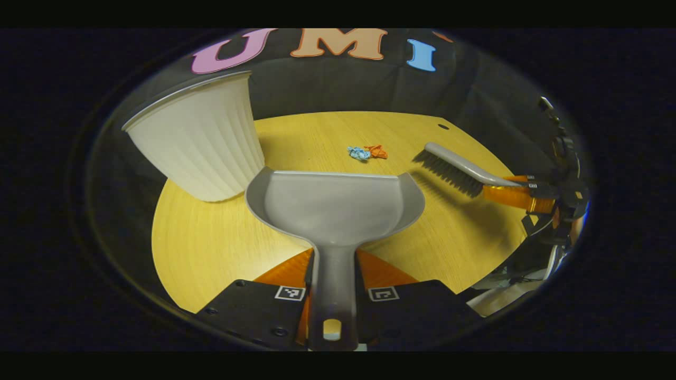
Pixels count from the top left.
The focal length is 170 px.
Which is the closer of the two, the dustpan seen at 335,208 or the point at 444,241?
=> the dustpan seen at 335,208
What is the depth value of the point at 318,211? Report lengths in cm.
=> 20.1 cm
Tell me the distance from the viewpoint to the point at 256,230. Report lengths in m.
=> 0.252 m
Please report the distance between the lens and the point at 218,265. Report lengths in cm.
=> 19.9 cm
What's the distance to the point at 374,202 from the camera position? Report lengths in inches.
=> 8.2 in
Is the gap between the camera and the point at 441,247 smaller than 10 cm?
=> no
